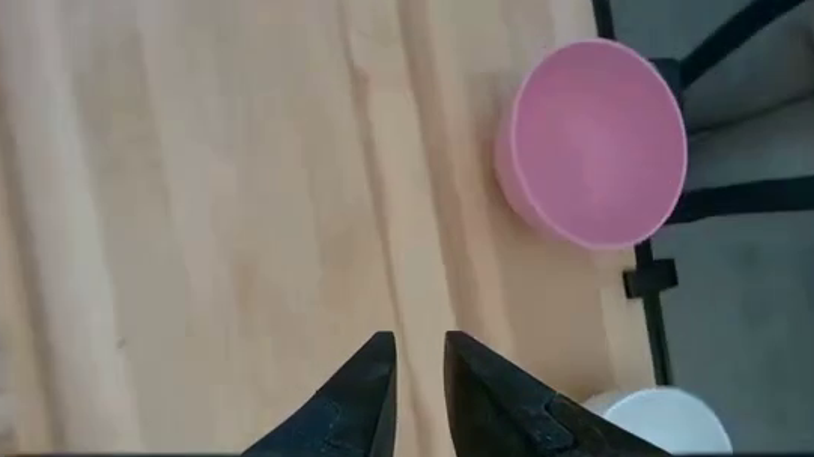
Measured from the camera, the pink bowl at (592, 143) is 42.5 cm away.
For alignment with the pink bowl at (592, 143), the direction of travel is right.
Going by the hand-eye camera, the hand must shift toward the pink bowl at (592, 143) up.
